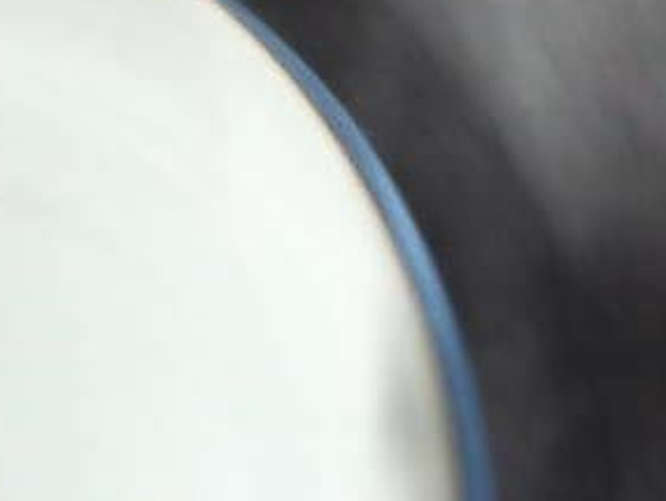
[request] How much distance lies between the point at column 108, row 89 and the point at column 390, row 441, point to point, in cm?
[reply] Looks like 8.1 centimetres.
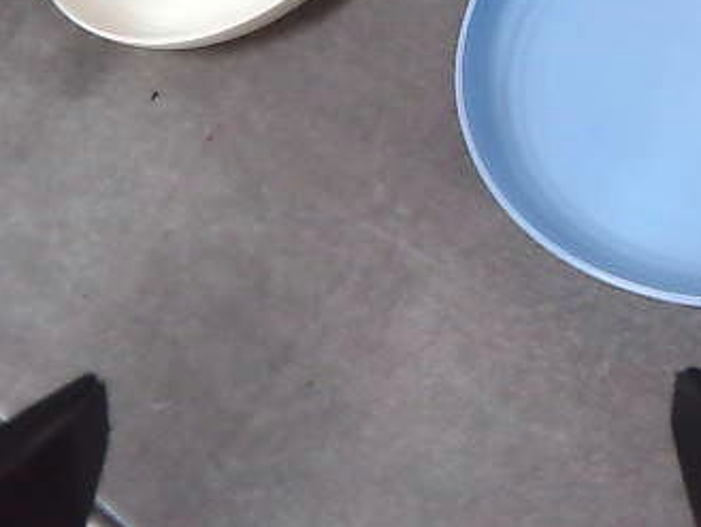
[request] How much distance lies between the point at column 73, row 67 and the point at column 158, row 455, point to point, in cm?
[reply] Looks like 20.6 centimetres.
